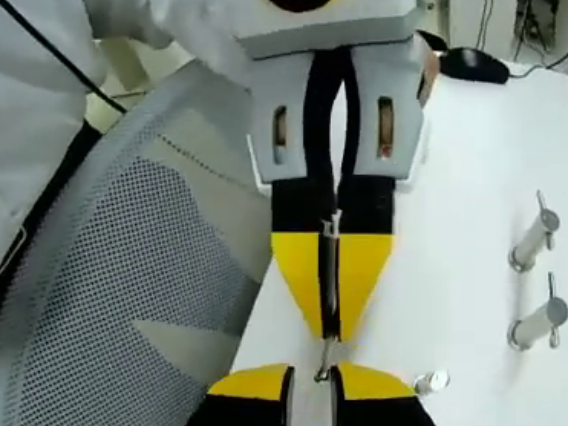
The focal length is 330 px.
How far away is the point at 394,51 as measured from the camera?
116 mm

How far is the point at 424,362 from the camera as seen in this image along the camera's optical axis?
204 mm

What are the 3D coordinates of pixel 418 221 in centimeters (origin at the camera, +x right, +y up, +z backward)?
(12.1, -0.7, -27.4)

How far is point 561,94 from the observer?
317mm

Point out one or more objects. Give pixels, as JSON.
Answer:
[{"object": "mesh chair", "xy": [127, 299]}]

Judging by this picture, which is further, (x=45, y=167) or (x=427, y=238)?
(x=427, y=238)

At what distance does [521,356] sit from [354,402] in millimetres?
196

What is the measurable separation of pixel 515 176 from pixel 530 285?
120 mm

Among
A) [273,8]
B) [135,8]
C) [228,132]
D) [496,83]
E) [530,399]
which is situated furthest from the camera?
[496,83]

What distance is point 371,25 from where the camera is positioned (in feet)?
0.34

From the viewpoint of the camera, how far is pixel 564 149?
0.882 feet

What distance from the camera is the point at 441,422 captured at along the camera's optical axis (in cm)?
17.4

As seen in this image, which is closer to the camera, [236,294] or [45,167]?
[45,167]

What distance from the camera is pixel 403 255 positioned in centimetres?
26.0

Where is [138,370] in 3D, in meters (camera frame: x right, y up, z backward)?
(-0.121, -0.128, -0.225)

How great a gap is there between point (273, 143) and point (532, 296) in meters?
0.24

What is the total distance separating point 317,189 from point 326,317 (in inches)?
2.11

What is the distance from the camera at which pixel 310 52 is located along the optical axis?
132 millimetres
